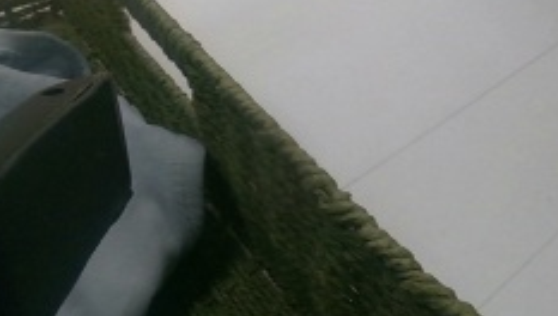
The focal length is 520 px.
[INFO] depth to the spot at (65, 204): 3.1 in
[INFO] depth of the spot at (216, 70): 6.8 in
[INFO] the spot at (257, 293) depth: 9.7 in
[INFO] depth to the spot at (130, 92): 12.5 in
[INFO] the spot at (350, 254) range from camera: 5.8 in
[INFO] measured depth of the spot at (56, 228): 3.0 in
[INFO] Distance (the spot at (257, 293), the spot at (477, 283)): 4.2 in
